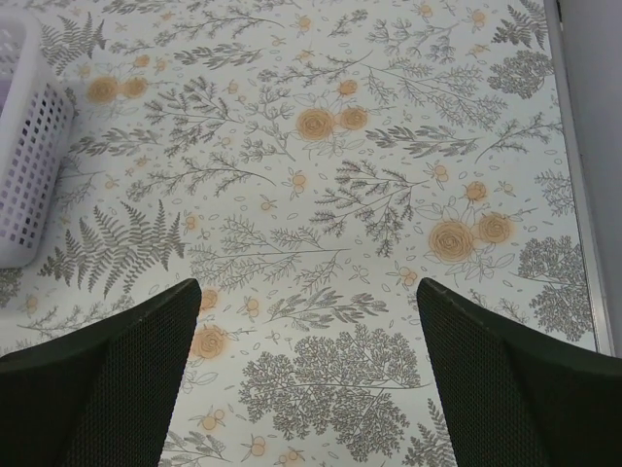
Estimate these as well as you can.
From the end effector fingertips to the basket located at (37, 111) it is 14.4 in.
